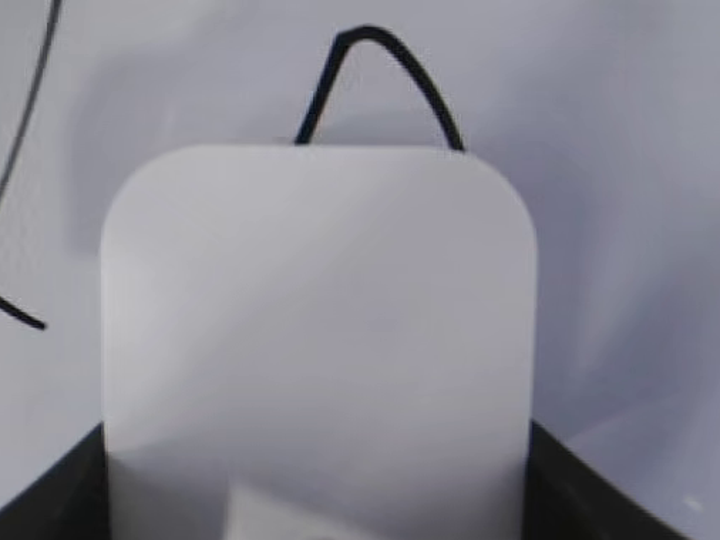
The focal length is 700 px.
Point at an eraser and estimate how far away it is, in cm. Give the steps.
Position in the image: (318, 358)
Edges: (104, 414), (530, 414)
Span in pixels = 530 - 104 = 426 px
True span ~ 6.1 cm
Depth = focal length * true span / span in pixels = 700 * 6.1 / 426 = 10.0 cm
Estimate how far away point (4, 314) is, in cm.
12.9
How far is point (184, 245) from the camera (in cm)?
9.8
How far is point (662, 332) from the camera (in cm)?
12.8
